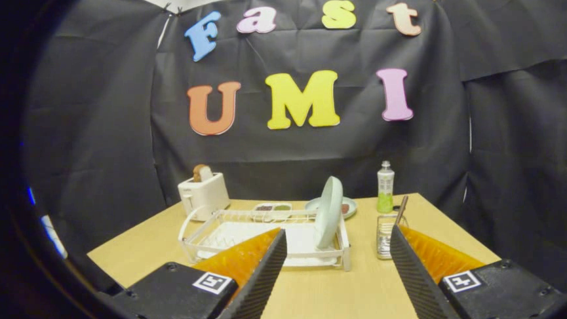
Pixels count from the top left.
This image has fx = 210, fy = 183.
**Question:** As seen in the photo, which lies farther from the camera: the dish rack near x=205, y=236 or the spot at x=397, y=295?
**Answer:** The dish rack near x=205, y=236

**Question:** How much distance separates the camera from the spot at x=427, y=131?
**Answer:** 845mm

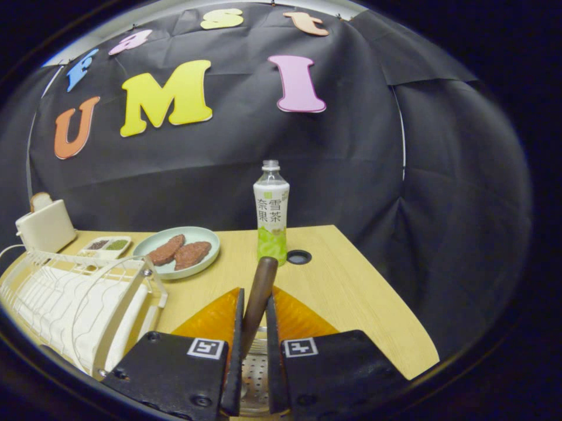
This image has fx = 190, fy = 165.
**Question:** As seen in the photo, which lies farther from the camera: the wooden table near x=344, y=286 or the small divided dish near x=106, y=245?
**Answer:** The small divided dish

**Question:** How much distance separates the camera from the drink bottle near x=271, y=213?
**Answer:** 291mm

